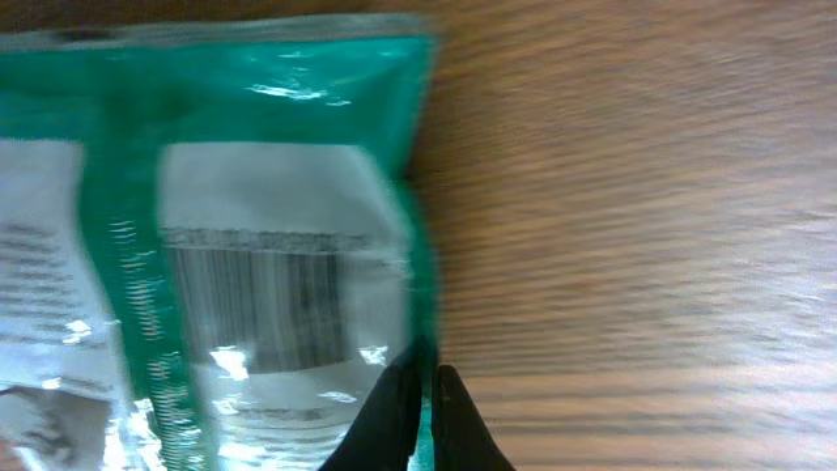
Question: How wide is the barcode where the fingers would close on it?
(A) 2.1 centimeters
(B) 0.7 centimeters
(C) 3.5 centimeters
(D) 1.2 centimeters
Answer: C

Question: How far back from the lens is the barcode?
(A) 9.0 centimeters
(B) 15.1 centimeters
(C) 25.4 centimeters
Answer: A

